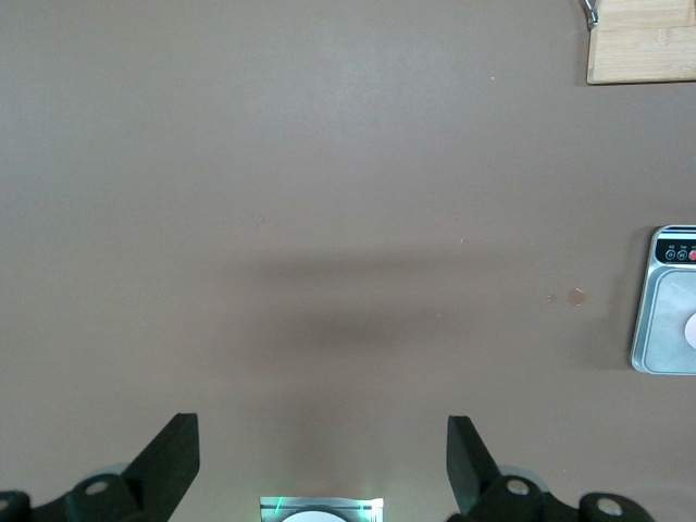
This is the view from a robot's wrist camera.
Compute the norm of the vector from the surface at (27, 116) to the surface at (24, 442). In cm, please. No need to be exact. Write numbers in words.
Forty-nine centimetres.

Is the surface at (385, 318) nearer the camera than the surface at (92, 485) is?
No.

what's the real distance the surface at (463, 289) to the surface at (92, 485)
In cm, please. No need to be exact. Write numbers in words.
Fifty-two centimetres.

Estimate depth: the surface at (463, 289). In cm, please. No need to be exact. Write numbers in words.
Fifty-seven centimetres.

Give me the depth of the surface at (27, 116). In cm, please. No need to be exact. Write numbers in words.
Fifty-three centimetres.

